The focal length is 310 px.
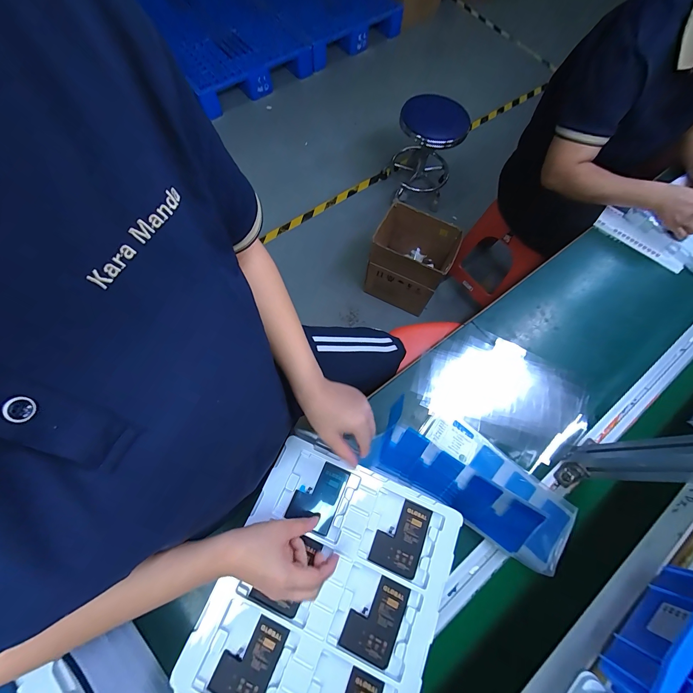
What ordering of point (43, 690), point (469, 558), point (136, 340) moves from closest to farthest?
point (136, 340) → point (43, 690) → point (469, 558)

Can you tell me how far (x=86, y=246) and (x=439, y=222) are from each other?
122.0 cm

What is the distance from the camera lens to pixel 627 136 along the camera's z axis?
0.656 meters

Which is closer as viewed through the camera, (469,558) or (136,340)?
(136,340)

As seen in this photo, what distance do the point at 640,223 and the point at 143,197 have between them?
1.001m

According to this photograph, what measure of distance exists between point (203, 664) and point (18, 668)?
20.0cm

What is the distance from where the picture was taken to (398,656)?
389 millimetres

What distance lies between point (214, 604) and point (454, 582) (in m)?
0.353

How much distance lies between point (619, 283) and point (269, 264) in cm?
80.5

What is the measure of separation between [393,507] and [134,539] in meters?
0.336

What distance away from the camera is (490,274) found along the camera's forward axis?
1.487 metres

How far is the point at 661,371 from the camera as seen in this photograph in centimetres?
61.8

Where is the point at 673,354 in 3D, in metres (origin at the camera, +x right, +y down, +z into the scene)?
(0.664, 0.017, 0.632)

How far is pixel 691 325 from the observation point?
65.6 centimetres

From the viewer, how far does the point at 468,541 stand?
504mm

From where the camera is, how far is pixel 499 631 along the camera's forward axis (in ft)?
1.552

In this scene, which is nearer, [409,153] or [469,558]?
[469,558]

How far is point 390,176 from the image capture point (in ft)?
5.432

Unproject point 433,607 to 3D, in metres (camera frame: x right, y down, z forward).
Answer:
(0.114, 0.343, 0.408)

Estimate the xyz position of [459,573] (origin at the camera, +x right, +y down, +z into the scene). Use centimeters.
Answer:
(17.9, 36.0, 49.2)

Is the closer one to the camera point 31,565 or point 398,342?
point 31,565

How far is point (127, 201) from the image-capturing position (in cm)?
16.5

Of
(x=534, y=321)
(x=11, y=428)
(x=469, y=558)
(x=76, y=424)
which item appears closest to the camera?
(x=11, y=428)
